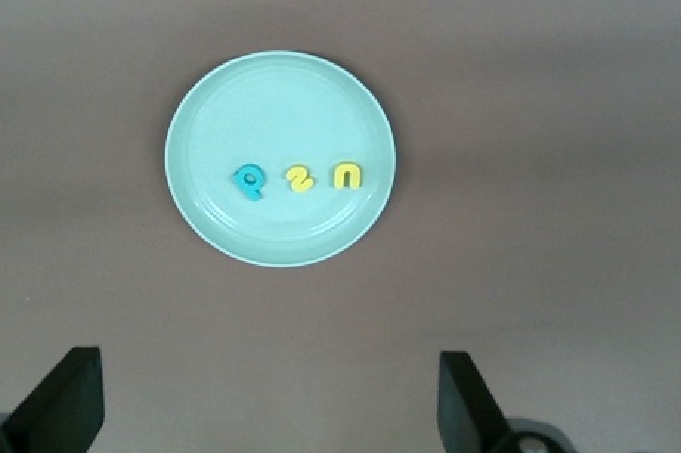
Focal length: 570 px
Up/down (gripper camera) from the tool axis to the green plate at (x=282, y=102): up
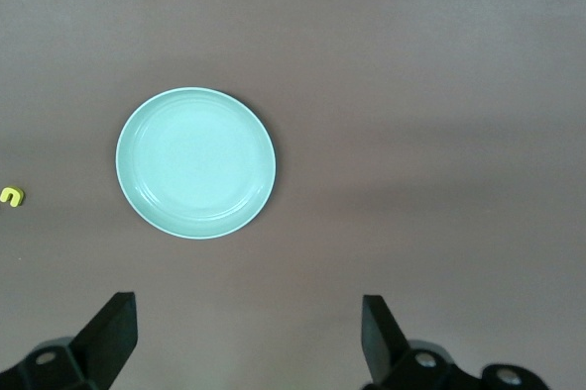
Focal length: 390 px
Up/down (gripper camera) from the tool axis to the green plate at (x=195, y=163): up
